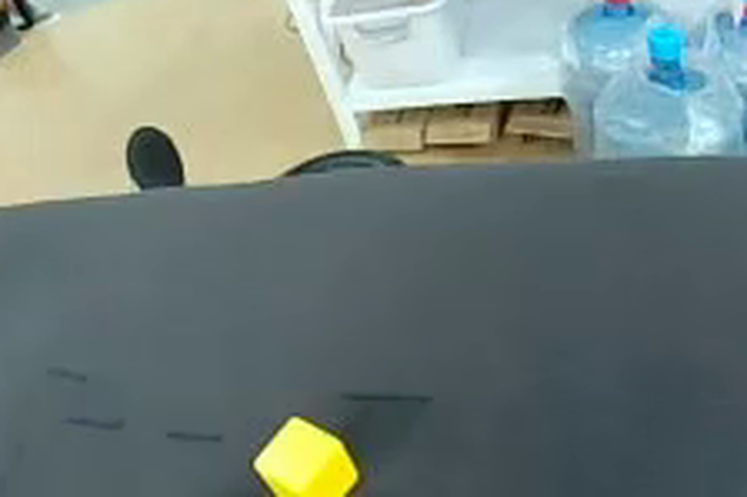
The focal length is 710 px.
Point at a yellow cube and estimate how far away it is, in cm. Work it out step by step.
Location: (308, 468)
Edge pixels: (271, 439), (341, 495)
Span in pixels = √((341 - 271)² + (495 - 439)²) = 90 px
Actual span ≈ 4.0 cm
Depth = focal length × actual span / span in pixels = 710 × 4.0 / 90 = 31.6 cm
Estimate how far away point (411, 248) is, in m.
0.411
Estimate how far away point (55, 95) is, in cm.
308.8
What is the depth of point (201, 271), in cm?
47.0
